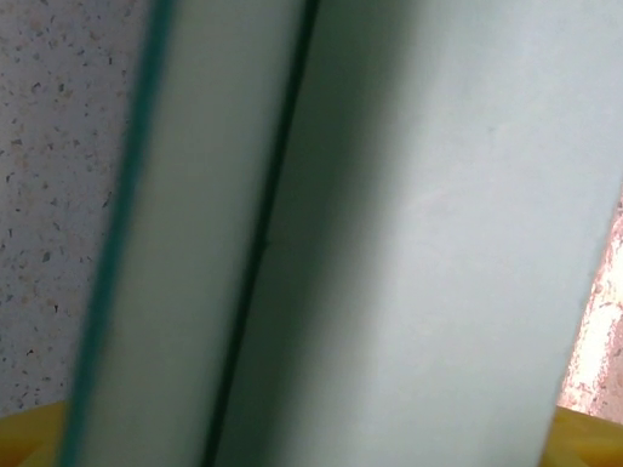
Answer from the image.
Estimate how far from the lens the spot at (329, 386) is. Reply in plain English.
The spot at (329, 386) lies at roughly 5.1 centimetres from the camera.
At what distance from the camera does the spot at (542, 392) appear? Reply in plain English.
Measured from the camera, the spot at (542, 392) is 5.7 centimetres away.
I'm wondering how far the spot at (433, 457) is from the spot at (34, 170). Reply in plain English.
The direct distance between the spot at (34, 170) and the spot at (433, 457) works out to 17.7 centimetres.
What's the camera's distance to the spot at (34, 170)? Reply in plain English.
The distance between the lens and the spot at (34, 170) is 17.6 centimetres.
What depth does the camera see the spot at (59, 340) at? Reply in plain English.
In this image, the depth of the spot at (59, 340) is roughly 17.8 centimetres.
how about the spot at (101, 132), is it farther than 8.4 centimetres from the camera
Yes.
